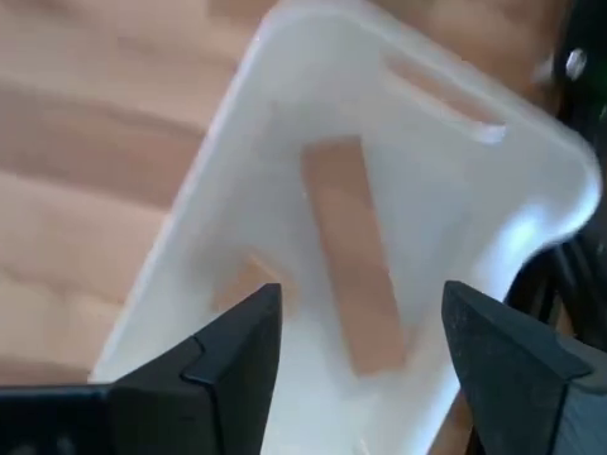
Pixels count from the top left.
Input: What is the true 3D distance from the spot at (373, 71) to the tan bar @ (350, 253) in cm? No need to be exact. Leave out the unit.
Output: 10
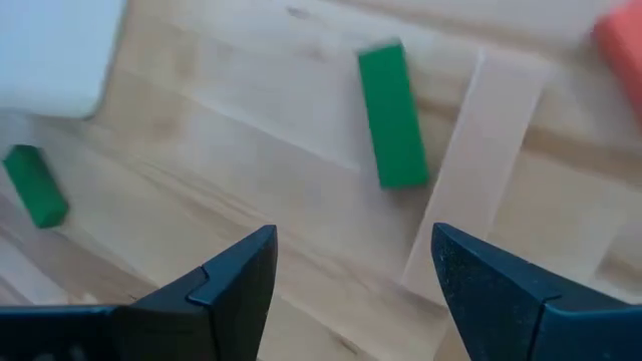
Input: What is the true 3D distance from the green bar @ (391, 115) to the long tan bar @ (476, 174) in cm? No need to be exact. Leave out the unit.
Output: 5
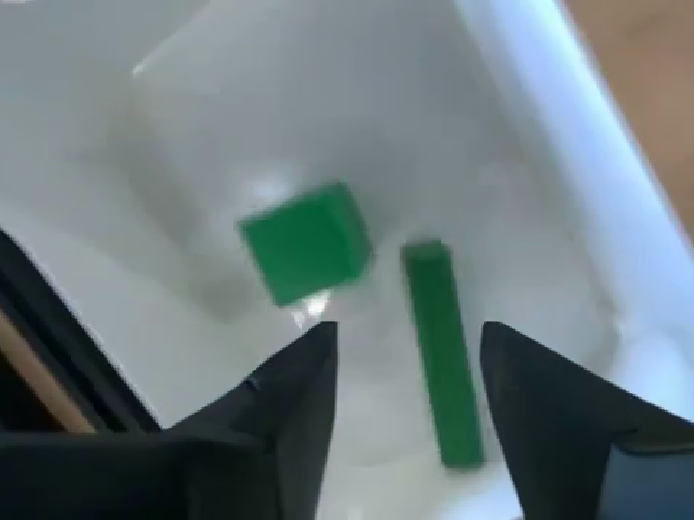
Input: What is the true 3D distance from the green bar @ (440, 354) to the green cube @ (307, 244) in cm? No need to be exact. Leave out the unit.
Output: 6
